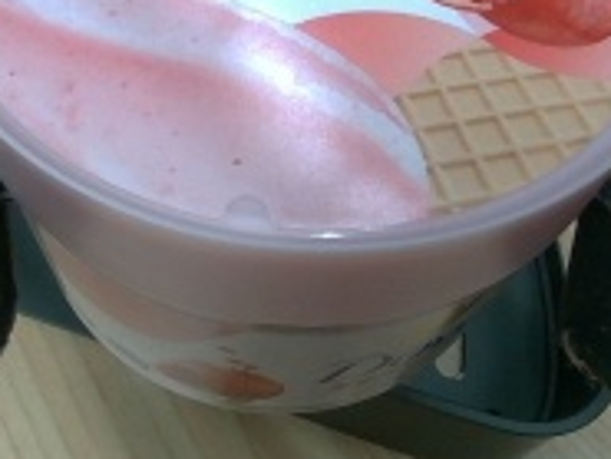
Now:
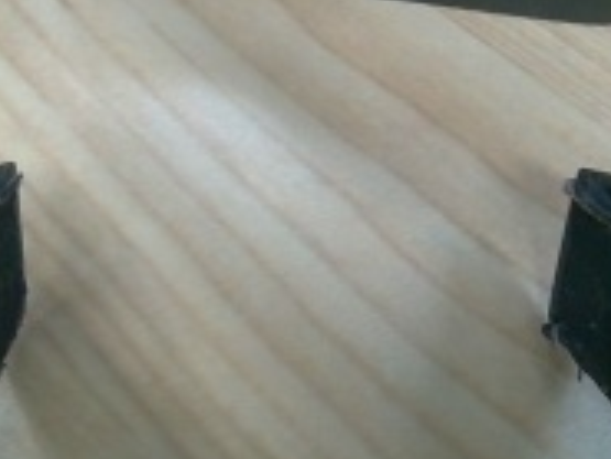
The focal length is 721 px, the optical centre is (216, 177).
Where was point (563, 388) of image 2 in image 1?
out of view
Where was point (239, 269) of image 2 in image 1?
out of view
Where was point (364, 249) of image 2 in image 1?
out of view
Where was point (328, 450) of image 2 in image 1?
out of view
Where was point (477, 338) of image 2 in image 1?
out of view
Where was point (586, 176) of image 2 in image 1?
on the gripper
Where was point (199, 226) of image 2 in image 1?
out of view
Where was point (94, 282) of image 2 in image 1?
out of view
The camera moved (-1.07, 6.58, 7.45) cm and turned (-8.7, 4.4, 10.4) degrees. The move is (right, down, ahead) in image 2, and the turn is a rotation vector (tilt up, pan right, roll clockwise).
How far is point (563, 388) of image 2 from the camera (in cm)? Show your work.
In image 1: out of view, so can't triangulate
Estimated depth ≈ 10.1 cm
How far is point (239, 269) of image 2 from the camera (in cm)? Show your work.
In image 1: out of view, so can't triangulate
Estimated depth ≈ 10.8 cm
